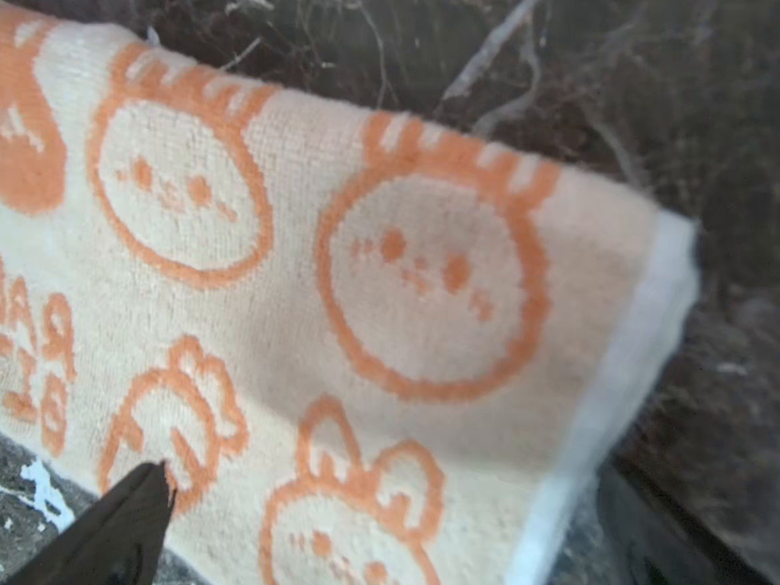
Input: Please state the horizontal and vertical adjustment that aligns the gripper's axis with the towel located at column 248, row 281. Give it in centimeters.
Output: Go 2.9 centimeters left and 3.2 centimeters up.
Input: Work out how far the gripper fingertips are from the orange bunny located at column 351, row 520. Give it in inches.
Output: approx 0.7 inches
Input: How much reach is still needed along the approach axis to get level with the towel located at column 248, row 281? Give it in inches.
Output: Roughly 1.0 inches.
